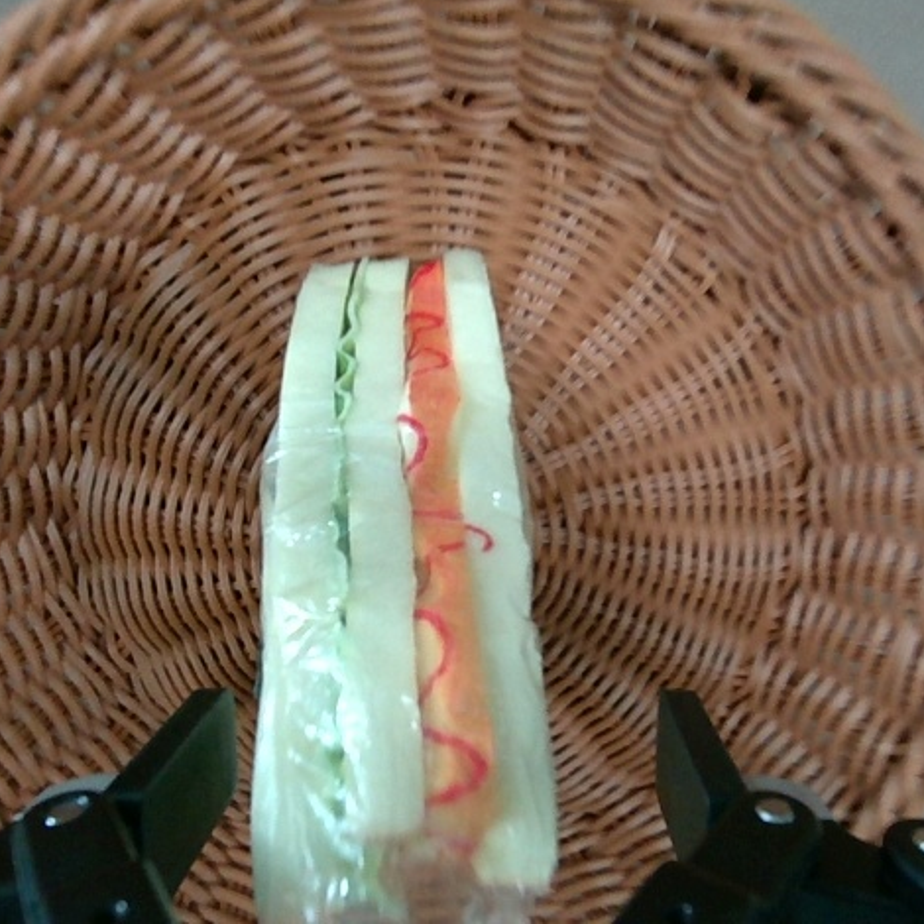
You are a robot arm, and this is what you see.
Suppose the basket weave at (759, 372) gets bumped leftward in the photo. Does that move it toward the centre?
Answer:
yes
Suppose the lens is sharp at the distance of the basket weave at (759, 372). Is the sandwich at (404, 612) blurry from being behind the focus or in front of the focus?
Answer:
in front of the focus
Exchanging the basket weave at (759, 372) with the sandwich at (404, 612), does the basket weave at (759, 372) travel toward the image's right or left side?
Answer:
left
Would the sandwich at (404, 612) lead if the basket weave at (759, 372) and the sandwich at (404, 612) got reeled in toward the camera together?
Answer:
yes
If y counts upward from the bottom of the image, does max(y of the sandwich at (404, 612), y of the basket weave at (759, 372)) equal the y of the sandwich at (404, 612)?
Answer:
no
